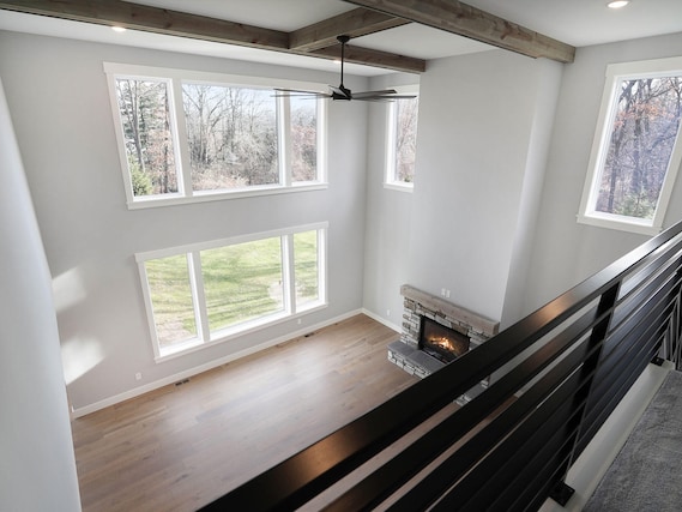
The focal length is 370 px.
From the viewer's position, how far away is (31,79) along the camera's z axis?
13.3 ft

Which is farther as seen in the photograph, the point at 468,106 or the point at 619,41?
the point at 468,106

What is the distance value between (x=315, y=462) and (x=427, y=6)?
3076 mm

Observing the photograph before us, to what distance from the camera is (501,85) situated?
453 cm

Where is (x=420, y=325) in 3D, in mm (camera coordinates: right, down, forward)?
(1339, 1174, 6243)

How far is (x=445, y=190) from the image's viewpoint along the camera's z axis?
17.8 ft

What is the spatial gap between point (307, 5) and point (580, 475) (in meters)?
3.61

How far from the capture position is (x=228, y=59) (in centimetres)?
524

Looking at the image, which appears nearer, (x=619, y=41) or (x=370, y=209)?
(x=619, y=41)

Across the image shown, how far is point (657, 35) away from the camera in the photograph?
3.72m

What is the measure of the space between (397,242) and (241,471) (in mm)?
4435

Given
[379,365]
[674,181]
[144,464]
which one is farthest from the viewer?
[379,365]

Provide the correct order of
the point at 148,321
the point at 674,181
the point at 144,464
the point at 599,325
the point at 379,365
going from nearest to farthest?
the point at 599,325, the point at 674,181, the point at 144,464, the point at 148,321, the point at 379,365

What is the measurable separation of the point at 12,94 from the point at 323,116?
4.10 metres

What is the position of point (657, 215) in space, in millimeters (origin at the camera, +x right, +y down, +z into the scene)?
(3483, -449, 4034)

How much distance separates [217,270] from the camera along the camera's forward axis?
605 centimetres

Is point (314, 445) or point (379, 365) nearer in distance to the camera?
point (314, 445)

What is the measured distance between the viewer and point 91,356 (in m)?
5.06

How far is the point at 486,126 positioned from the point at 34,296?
504cm

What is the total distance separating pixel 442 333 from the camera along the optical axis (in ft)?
19.6

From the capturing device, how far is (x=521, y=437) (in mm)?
986

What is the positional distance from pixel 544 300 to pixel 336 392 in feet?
11.0

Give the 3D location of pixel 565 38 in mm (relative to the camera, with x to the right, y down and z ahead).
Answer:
(2380, -2303, 3902)
